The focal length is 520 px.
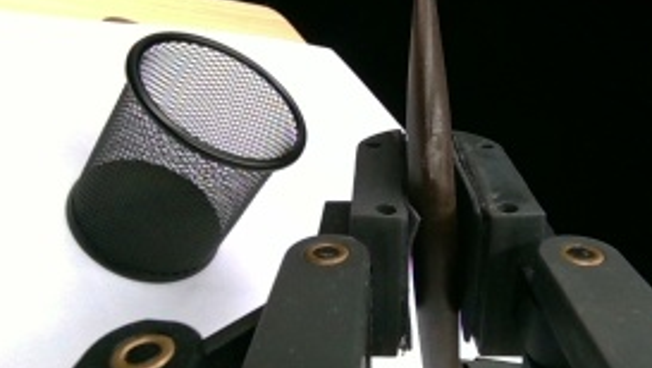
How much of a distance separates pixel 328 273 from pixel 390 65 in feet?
4.267

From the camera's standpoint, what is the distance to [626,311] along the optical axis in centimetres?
5.8

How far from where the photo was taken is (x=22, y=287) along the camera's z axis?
0.250 m

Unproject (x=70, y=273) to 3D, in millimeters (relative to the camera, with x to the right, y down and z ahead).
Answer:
(-122, 43, 266)

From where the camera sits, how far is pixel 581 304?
0.060m

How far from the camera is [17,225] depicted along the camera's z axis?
0.881ft

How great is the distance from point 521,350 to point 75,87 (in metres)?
0.342

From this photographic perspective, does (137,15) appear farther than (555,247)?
Yes

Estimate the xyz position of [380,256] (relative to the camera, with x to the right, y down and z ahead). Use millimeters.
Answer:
(9, 12, 85)

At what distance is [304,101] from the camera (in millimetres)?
508

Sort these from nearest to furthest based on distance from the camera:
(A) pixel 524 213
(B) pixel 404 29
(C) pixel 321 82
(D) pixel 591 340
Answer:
(D) pixel 591 340 → (A) pixel 524 213 → (C) pixel 321 82 → (B) pixel 404 29

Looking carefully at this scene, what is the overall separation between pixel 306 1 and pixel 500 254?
1.464 m

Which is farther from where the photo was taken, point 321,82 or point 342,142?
point 321,82

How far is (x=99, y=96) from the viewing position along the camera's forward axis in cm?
35.9

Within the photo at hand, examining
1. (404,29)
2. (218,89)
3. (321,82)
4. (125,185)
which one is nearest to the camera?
(125,185)

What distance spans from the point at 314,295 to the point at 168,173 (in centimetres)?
18.4

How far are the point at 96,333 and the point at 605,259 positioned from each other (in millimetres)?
240

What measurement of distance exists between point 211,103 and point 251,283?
0.109 metres

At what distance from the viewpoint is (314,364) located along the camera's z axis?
0.056 meters

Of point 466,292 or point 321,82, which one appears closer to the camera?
point 466,292

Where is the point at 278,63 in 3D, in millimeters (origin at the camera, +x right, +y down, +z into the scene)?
(-46, -121, 528)

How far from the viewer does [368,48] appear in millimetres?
1354

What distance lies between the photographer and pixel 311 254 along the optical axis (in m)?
0.077
